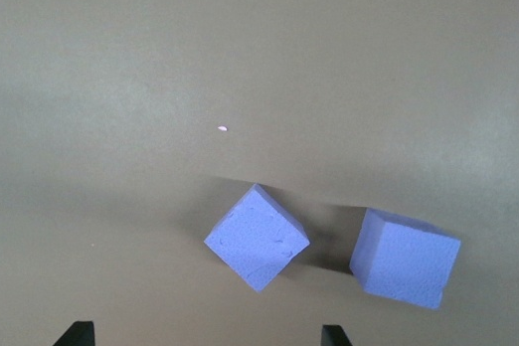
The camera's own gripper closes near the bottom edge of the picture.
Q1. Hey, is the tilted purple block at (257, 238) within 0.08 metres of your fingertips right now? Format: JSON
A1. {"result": false}

